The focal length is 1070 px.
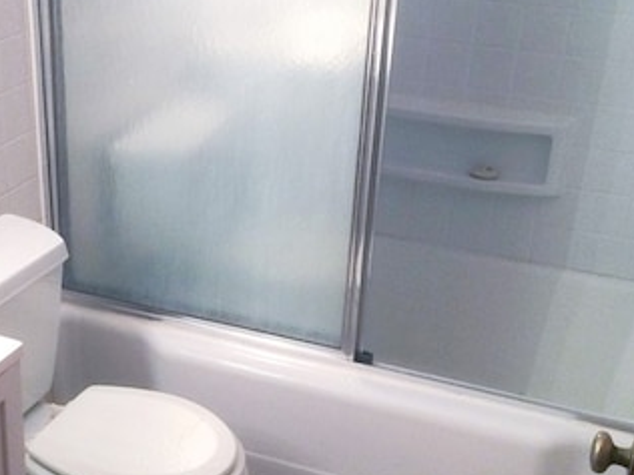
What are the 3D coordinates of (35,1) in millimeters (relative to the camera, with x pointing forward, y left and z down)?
(2256, 603, -507)

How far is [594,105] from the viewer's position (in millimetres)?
2735

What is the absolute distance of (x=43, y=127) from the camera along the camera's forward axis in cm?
237

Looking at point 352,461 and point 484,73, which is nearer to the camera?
point 352,461

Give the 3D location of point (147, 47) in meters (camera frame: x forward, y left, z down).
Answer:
(2.25, 0.36, -0.40)

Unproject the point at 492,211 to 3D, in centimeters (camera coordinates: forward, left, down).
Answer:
(293, -47, -7)

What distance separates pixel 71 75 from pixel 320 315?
0.76 meters

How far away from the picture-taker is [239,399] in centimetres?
237

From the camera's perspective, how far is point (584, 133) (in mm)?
2766

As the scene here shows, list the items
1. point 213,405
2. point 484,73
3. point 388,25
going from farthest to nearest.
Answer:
point 484,73
point 213,405
point 388,25

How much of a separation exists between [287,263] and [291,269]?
0.05 feet

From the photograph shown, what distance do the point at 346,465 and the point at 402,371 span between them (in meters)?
0.24

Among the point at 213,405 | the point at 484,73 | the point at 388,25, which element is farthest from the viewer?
the point at 484,73

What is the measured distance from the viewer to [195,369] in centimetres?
238

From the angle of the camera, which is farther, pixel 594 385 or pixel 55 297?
pixel 594 385

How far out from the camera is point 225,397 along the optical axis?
2378mm

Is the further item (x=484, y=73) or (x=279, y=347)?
(x=484, y=73)

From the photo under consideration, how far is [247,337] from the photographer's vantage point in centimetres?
239

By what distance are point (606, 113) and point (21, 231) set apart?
1.47 metres

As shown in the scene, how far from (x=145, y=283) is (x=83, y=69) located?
52cm

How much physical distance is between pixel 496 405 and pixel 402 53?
108cm

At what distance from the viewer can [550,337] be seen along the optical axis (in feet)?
9.28

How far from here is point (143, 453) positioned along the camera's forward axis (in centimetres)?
192
